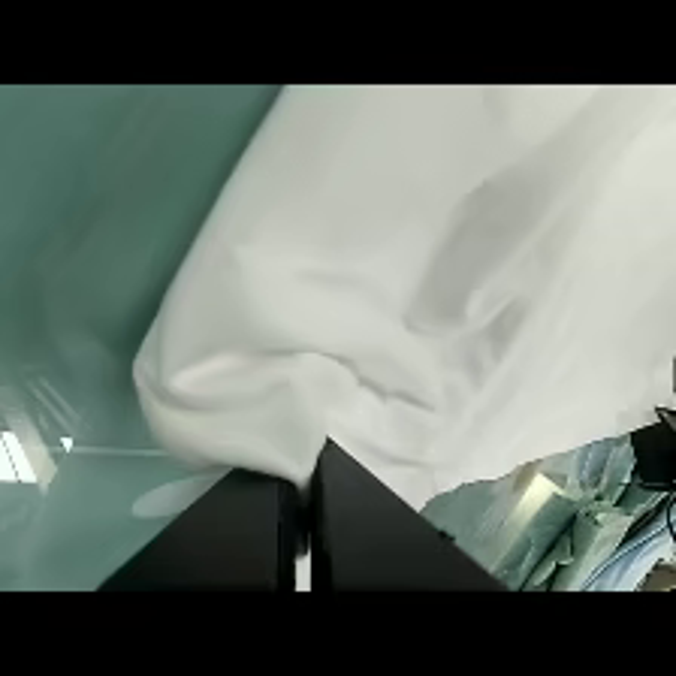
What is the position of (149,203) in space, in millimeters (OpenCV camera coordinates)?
(-33, -29, 146)

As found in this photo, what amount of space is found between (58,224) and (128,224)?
0.015 meters

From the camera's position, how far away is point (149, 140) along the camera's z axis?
139 mm

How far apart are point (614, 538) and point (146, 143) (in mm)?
783

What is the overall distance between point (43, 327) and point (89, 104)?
44 mm

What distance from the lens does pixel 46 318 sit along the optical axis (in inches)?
5.62

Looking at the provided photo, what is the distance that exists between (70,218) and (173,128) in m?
0.027

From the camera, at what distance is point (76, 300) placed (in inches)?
5.73

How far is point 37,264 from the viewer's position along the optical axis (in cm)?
13.5

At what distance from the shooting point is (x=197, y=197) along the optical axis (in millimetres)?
154

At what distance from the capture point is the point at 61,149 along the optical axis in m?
0.127

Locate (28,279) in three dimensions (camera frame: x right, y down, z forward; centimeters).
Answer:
(-5.4, -1.3, 13.5)

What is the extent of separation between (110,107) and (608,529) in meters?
0.756

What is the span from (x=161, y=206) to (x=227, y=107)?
2.5 cm

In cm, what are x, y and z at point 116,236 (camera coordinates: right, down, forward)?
(-4.0, -2.3, 14.4)

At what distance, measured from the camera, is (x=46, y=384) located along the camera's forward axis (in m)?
0.151

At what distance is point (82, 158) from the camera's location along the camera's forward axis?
0.131 metres

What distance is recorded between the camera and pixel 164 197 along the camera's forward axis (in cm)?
14.8
